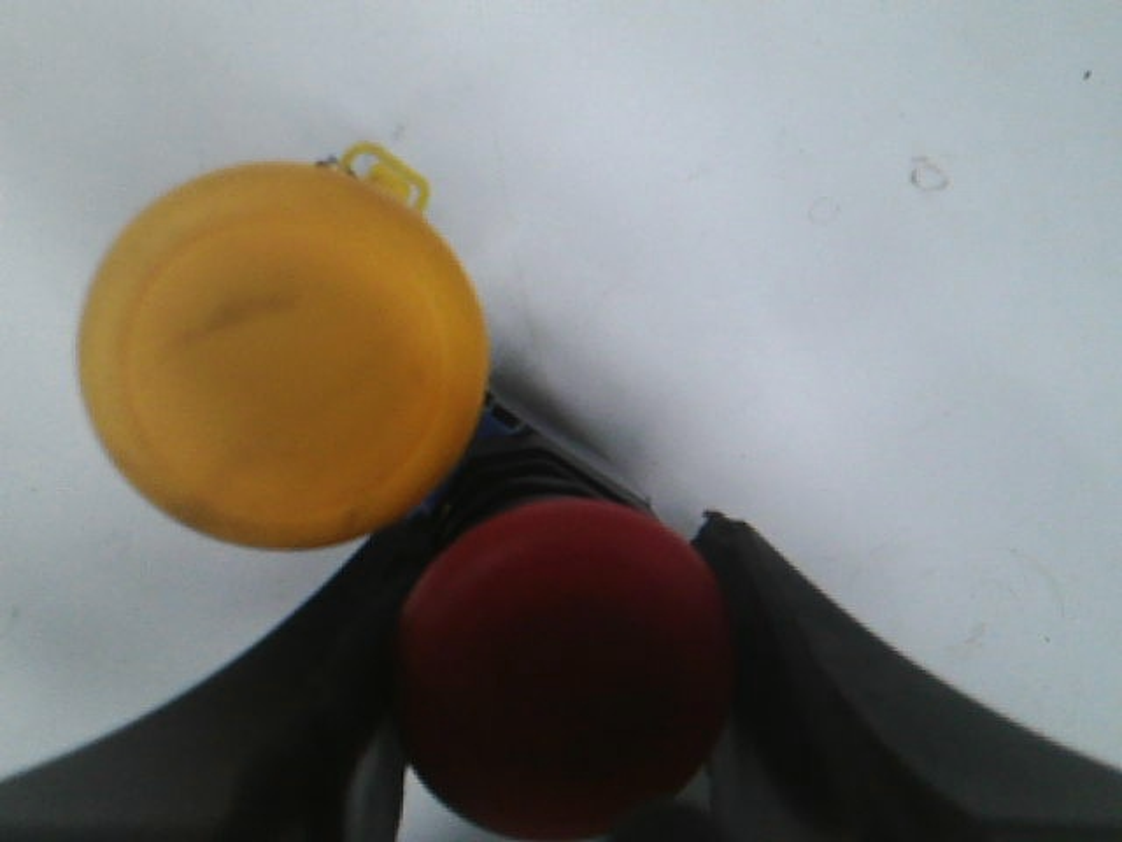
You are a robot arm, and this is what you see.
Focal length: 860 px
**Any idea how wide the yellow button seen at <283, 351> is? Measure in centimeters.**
Around 4 centimeters

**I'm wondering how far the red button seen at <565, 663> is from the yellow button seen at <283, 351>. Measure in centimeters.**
Around 4 centimeters

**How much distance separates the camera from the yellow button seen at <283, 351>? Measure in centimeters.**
Around 8 centimeters

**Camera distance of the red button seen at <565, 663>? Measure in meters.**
Around 0.09 meters

